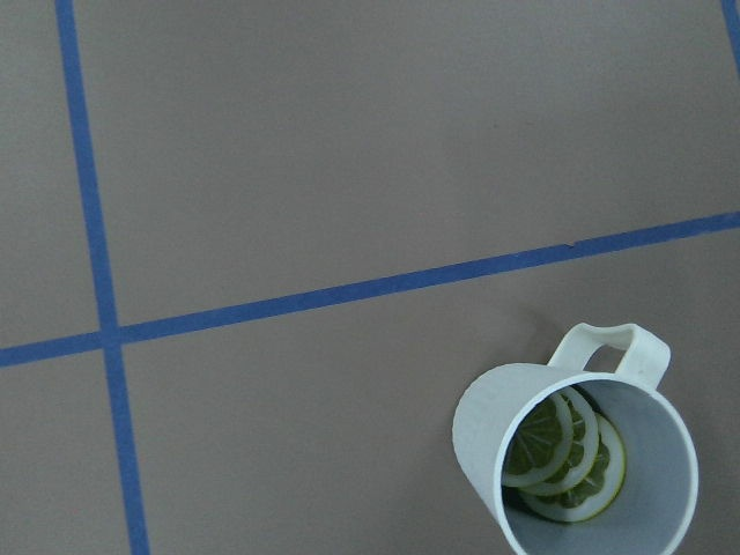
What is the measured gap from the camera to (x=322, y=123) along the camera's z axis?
315mm

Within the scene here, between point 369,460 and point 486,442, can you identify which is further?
point 369,460

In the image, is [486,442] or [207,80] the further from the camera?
[207,80]

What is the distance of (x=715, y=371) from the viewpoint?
31.7 cm

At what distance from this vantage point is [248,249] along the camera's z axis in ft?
1.007

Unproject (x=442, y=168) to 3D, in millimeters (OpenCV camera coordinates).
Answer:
(42, -66, 317)

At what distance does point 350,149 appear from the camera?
12.39 inches

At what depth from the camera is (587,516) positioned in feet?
0.864

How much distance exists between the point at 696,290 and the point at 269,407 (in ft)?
0.851

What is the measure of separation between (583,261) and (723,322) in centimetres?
9.2

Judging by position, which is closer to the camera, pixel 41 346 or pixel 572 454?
pixel 572 454

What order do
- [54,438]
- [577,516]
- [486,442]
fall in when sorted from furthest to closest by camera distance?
[54,438] > [577,516] > [486,442]

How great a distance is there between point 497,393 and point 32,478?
25.2 centimetres

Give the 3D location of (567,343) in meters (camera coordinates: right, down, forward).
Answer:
(0.111, 0.036, 0.304)

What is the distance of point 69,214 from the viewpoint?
0.303 meters

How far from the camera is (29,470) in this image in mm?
291

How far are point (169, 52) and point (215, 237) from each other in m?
0.112

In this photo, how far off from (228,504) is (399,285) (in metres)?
0.154

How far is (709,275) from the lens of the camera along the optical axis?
321 millimetres

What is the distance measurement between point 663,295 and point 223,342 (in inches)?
10.15

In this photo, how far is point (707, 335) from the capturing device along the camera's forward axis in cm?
31.8

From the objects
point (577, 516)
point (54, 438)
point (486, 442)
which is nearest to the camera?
point (486, 442)

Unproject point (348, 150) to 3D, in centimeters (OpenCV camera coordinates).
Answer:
(-1.3, -7.6, 31.4)
